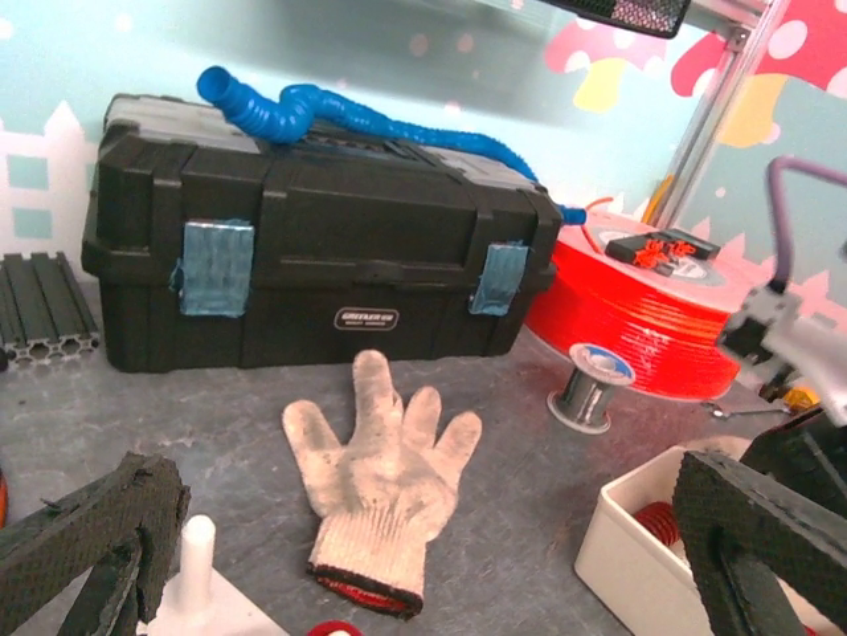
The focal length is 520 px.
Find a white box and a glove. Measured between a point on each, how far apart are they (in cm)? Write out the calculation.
White box: pixel (642, 579), depth ≈ 30.6 cm
Glove: pixel (384, 490), depth ≈ 33.5 cm
Offset in the image plane ≈ 16.3 cm
Depth offset = 33.5 - 30.6 = 2.9 cm
Straight-line distance = √(offset in the image plane² + depth offset²) = √(16.3² + 2.9²) = 16.6 cm
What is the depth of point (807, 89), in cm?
68.0
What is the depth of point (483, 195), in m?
0.46
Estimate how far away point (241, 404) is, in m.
0.42
